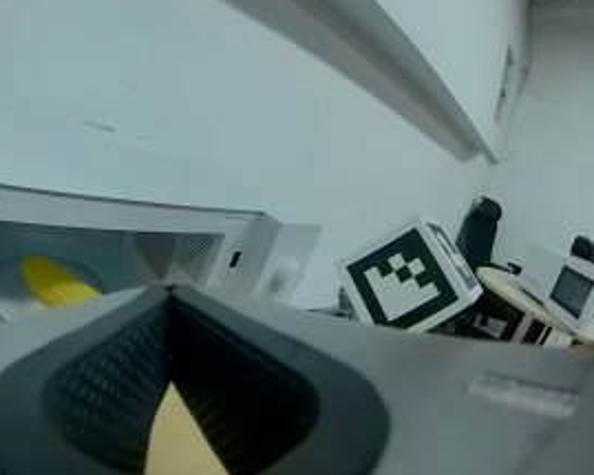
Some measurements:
Query: Report the depth value at point (323, 277).
Options: 152.1 cm | 70.2 cm
Result: 152.1 cm
Query: Taking depth into account, what's the distance between point (197, 297) and point (104, 78)?
Options: 57.1 cm | 123.3 cm
Result: 57.1 cm
Query: Which one is less deep in the scene, point (237, 317) or point (462, 210)?
Options: point (237, 317) | point (462, 210)
Result: point (237, 317)
Query: Which of the two, point (104, 78) or point (16, 343), is further from the camera?
Options: point (104, 78) | point (16, 343)
Result: point (104, 78)
